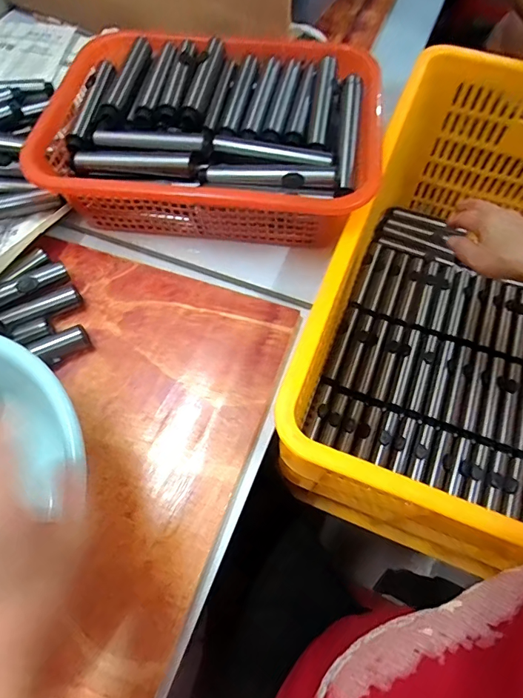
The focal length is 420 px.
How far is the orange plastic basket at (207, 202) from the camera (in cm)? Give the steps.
Opposite edges: (23, 143), (380, 169)
True size ~ 45.7 cm
Size in the image = sqrt((380 - 23)**2 + (169 - 143)**2) = 358 px
Depth = focal length * true size / size in the image = 420 * 45.7 / 358 = 53.6 cm
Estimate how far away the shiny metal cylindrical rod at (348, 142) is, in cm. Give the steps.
Opposite edges: (352, 74), (342, 195)
True size ~ 14.0 cm
Size in the image = sqrt((352 - 342)**2 + (195 - 74)**2) = 121 px
Depth = focal length * true size / size in the image = 420 * 14.0 / 121 = 48.6 cm
